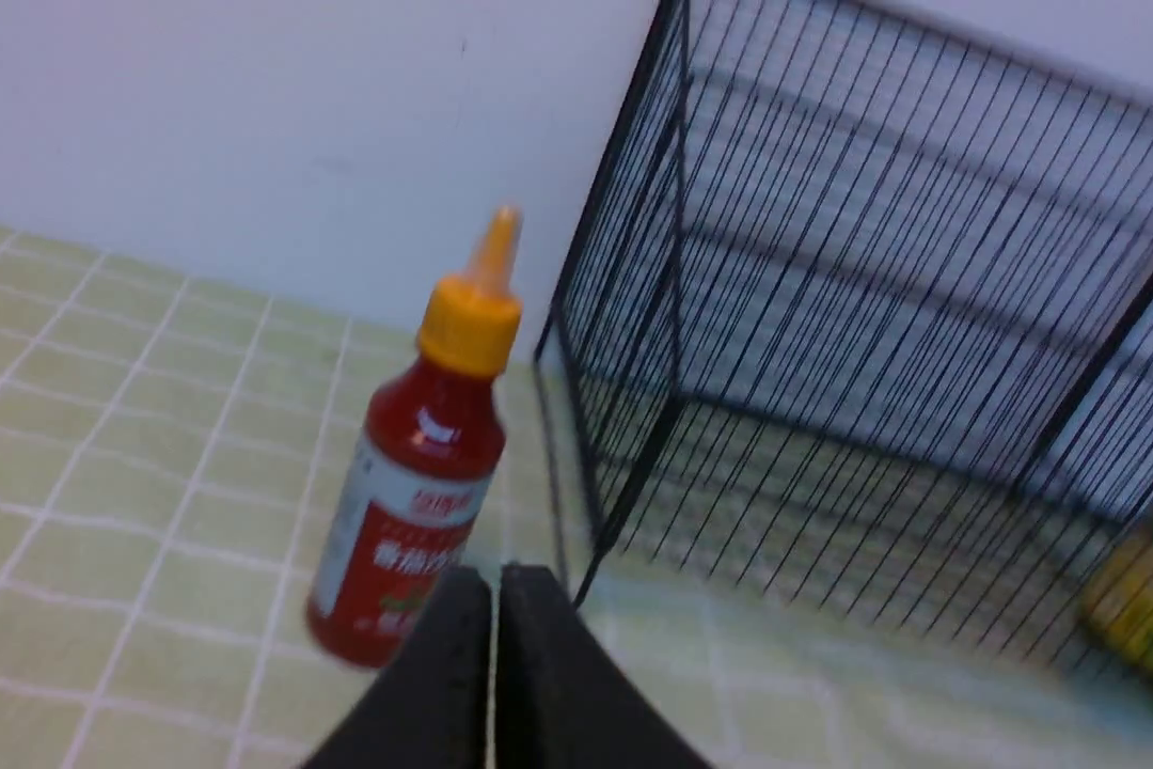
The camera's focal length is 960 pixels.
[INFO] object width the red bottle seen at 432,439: 4.8 centimetres
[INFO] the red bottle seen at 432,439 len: 17.8 centimetres
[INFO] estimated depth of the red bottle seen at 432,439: 32.5 centimetres
